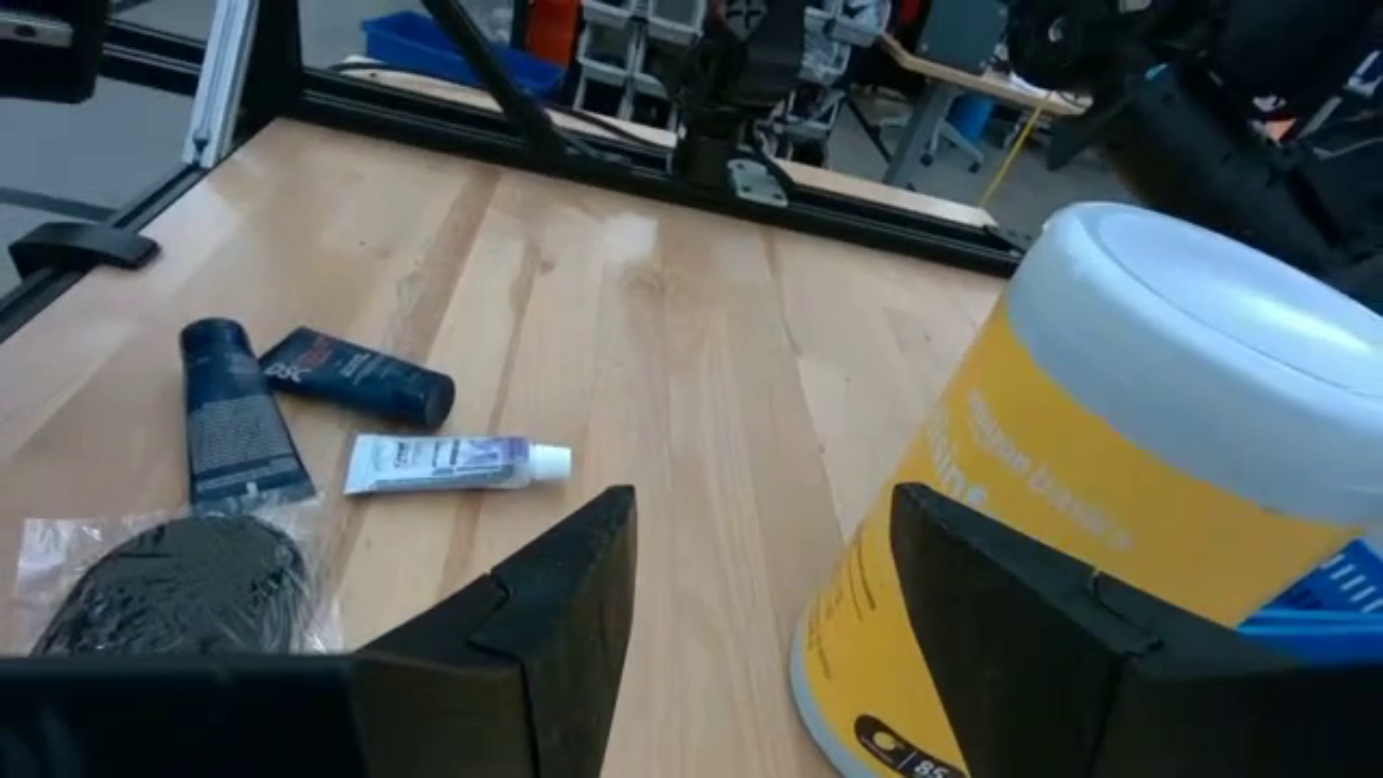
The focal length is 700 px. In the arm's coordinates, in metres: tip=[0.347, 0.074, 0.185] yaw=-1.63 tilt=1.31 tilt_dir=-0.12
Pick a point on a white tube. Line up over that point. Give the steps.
White tube: pixel (396, 463)
Spot straight below the gripper: below the picture
Gap right in the picture ≈ -0.115 m
Gap up in the picture ≈ 0.162 m
Picture right, in the arm's axes = (cos(yaw), sin(yaw)) = (cos(-1.63), sin(-1.63)) = (-0.059, -0.998)
Picture up, in the arm's axes = (-sin(yaw), cos(yaw)) = (0.998, -0.059)
Move = gap right × picture right + gap up × picture up = -0.115 × (-0.059, -0.998) + 0.162 × (0.998, -0.059) = (0.168, 0.105) m
Target = tip + move = (0.347, 0.074) + (0.168, 0.105) = (0.515, 0.179) m
Length of the move = √(0.168² + 0.105²) = 0.198 m
Lined up to begin with (within 0.02 m)? 0.198 ≥ 0.02, so no
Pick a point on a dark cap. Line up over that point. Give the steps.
Dark cap: pixel (212, 333)
Spot straight below the gripper: below the picture
Gap right in the picture ≈ -0.216 m
Gap up in the picture ≈ 0.206 m
Picture right, in the arm's axes = (cos(yaw), sin(yaw)) = (cos(-1.63), sin(-1.63)) = (-0.059, -0.998)
Picture up, in the arm's axes = (-sin(yaw), cos(yaw)) = (0.998, -0.059)
Move = gap right × picture right + gap up × picture up = -0.216 × (-0.059, -0.998) + 0.206 × (0.998, -0.059) = (0.218, 0.203) m
Target = tip + move = (0.347, 0.074) + (0.218, 0.203) = (0.565, 0.277) m
Length of the move = √(0.218² + 0.203²) = 0.298 m
Lined up to begin with (within 0.02 m)? 0.298 ≥ 0.02, so no
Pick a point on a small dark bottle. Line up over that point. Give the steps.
Small dark bottle: pixel (247, 467)
Spot straight below the gripper: below the picture
Gap right in the picture ≈ -0.172 m
Gap up in the picture ≈ 0.144 m
Picture right, in the arm's axes = (cos(yaw), sin(yaw)) = (cos(-1.63), sin(-1.63)) = (-0.059, -0.998)
Picture up, in the arm's axes = (-sin(yaw), cos(yaw)) = (0.998, -0.059)
Move = gap right × picture right + gap up × picture up = -0.172 × (-0.059, -0.998) + 0.144 × (0.998, -0.059) = (0.154, 0.163) m
Target = tip + move = (0.347, 0.074) + (0.154, 0.163) = (0.501, 0.237) m
Length of the move = √(0.154² + 0.163²) = 0.224 m
Lined up to begin with (within 0.02 m)? 0.224 ≥ 0.02, so no
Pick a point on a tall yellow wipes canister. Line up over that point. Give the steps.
Tall yellow wipes canister: pixel (1155, 420)
Spot straight below the gripper: below the picture
Gap right in the picture ≈ 0.096 m
Gap up in the picture ≈ 0.048 m
Picture right, in the arm's axes = (cos(yaw), sin(yaw)) = (cos(-1.63), sin(-1.63)) = (-0.059, -0.998)
Picture up, in the arm's axes = (-sin(yaw), cos(yaw)) = (0.998, -0.059)
Move = gap right × picture right + gap up × picture up = 0.096 × (-0.059, -0.998) + 0.048 × (0.998, -0.059) = (0.042, -0.099) m
Target = tip + move = (0.347, 0.074) + (0.042, -0.099) = (0.389, -0.025) m
Length of the move = √(0.042² + (-0.099)²) = 0.108 m
Lined up to begin with (within 0.02 m)? 0.108 ≥ 0.02, so no
